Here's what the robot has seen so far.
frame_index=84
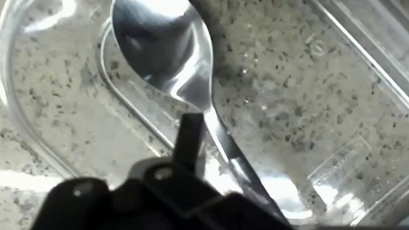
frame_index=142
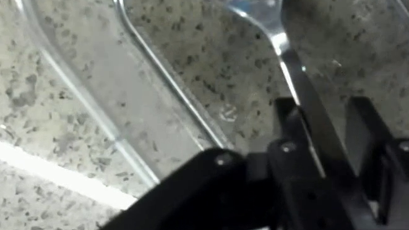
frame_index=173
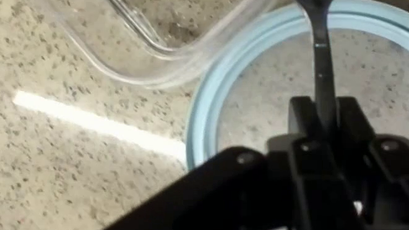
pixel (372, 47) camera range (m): 0.268
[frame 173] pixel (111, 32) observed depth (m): 0.310
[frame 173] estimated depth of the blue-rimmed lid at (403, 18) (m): 0.252
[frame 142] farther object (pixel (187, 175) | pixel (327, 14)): pixel (327, 14)
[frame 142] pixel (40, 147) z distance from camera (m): 0.203
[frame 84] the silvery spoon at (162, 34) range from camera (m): 0.205
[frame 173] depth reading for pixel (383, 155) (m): 0.124
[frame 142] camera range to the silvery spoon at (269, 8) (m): 0.178
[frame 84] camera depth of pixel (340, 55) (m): 0.205
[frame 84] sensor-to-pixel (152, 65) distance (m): 0.209
